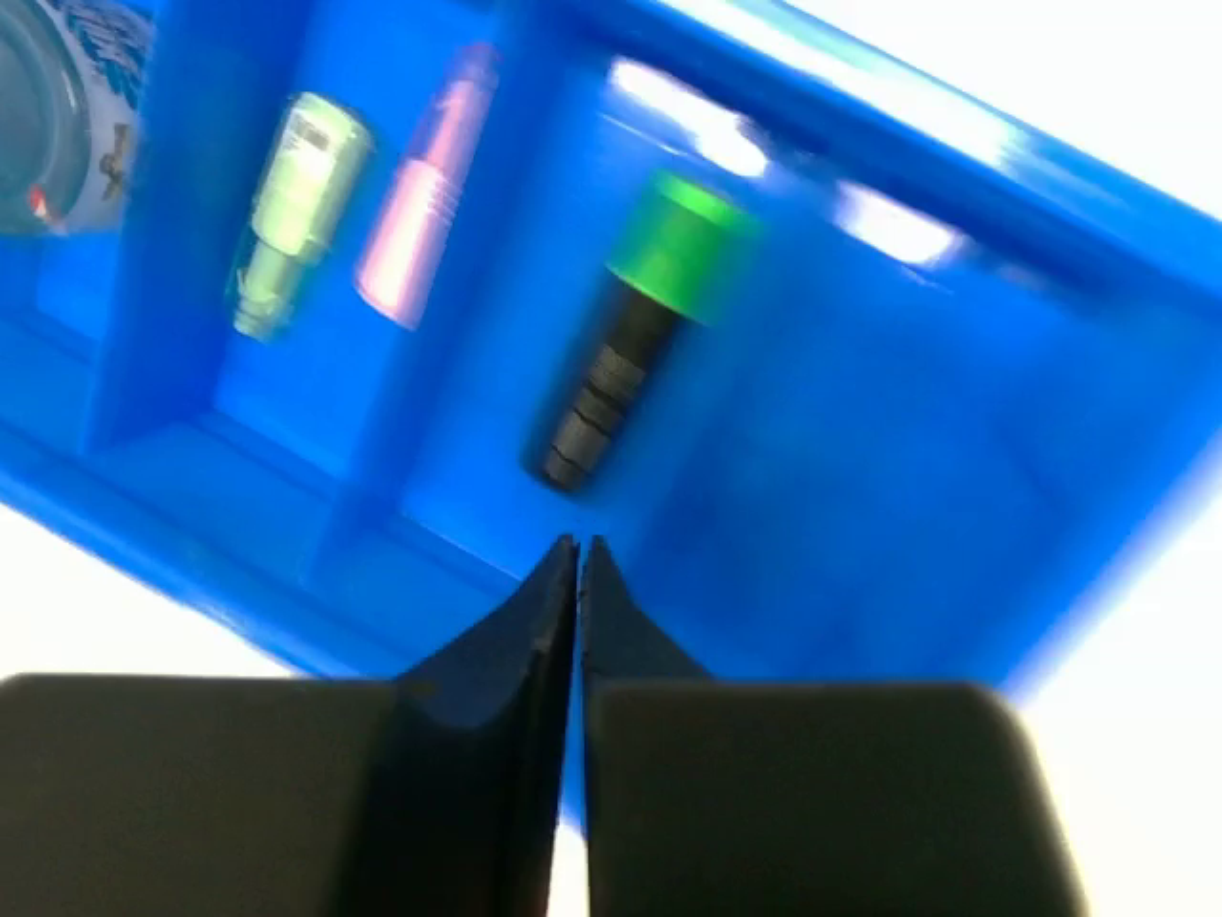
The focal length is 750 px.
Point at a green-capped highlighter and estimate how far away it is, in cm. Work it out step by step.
Pixel: (663, 268)
Edges: (574, 490), (702, 188)
Size in the image = √((702 - 574)² + (490 - 188)²) = 328 px
True size ≈ 10.1 cm
Distance from the camera = focal length × true size / size in the image = 750 × 10.1 / 328 = 23.1 cm
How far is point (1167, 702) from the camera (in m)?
0.248
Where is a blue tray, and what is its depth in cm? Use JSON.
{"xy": [871, 476], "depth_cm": 23.9}
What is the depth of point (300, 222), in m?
0.237
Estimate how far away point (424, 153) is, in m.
0.226
